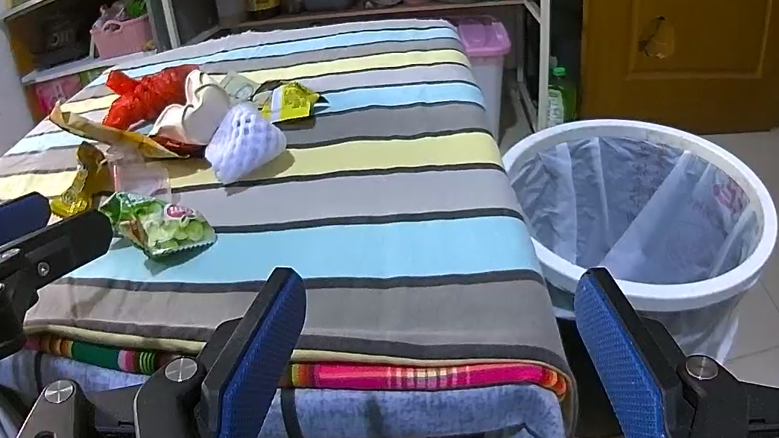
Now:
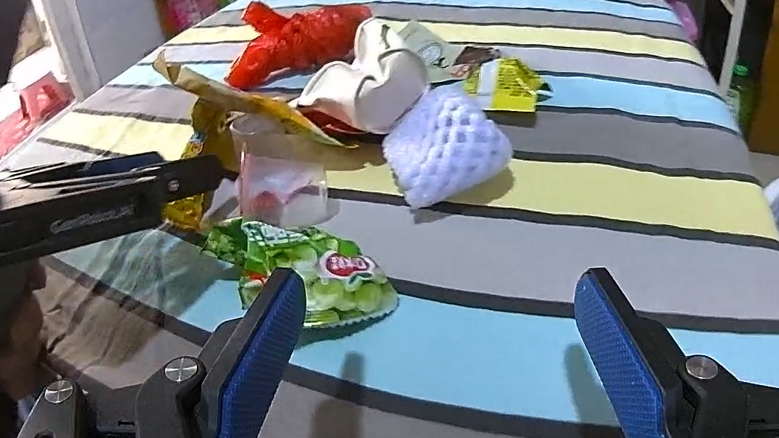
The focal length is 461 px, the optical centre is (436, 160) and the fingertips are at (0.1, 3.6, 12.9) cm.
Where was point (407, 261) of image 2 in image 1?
[223, 217]
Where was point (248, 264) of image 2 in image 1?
[121, 216]
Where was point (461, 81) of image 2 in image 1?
[259, 105]
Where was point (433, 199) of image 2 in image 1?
[234, 177]
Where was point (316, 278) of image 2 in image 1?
[163, 221]
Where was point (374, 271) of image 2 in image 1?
[196, 213]
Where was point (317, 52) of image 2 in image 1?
[162, 104]
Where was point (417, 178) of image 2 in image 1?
[221, 163]
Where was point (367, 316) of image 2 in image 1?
[196, 244]
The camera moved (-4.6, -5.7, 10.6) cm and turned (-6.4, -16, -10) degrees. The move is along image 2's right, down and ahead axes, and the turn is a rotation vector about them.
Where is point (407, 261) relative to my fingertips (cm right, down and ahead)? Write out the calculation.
Match in image 1: (223, 217)
Lens distortion: noticeable, but triangulation still works here
With the camera's turn undone = (223, 217) rotated by (6.4, 16, 10) degrees = (363, 139)
Parallax in y = 139 - 261 = -122 px
Pixels from centre = 139 - 160 = -21 px
Depth = (focal length × move down - pixels from centre × move ahead) / parallax = (461 × (-5.7) - (-21) × 10.6) / (-122) = (-2627.7 - (-222.6)) / (-122) = -2405.1 / (-122) = 19.7 cm
Right of the camera = (x - centre x) × depth / focal length = (407 - 436) × 19.7 / 461 = -1.2 cm
Down from the camera = (y - centre y) × depth / focal length = (261 - 160) × 19.7 / 461 = 4.3 cm
From the fingertips = (right, down, depth) - fingertips = (-1.2, 4.3, 19.7) - (0.1, 3.6, 12.9) = (-1.3, 0.7, 6.8) cm
Between the fingers? no
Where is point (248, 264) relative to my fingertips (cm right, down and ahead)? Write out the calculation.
Match in image 1: (121, 216)
Lens distortion: noticeable, but triangulation still works here
With the camera's turn undone = (121, 216) rotated by (6.4, 16, 10) degrees = (283, 122)
Parallax in y = 122 - 264 = -142 px
Pixels from centre = 122 - 160 = -38 px
Depth = (focal length × move down - pixels from centre × move ahead) / parallax = (461 × (-5.7) - (-38) × 10.6) / (-142) = (-2627.7 - (-402.8)) / (-142) = -2224.9 / (-142) = 15.7 cm
Right of the camera ≈ -6.9 cm
Down from the camera ≈ 3.8 cm
From the fingertips = (right, down, depth) - fingertips = (-6.9, 3.8, 15.7) - (0.1, 3.6, 12.9) = (-7.0, 0.2, 2.8) cm
Between the fingers? no
